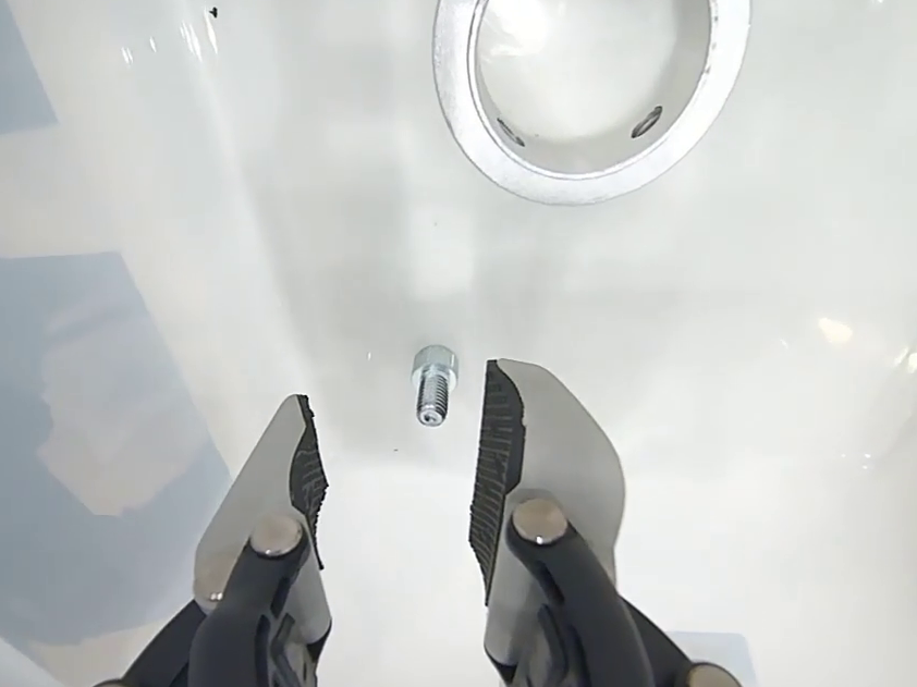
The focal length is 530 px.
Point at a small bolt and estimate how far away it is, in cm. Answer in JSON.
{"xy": [431, 384], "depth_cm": 13.6}
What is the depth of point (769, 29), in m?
0.085
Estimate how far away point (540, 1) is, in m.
0.086
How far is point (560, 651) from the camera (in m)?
0.070
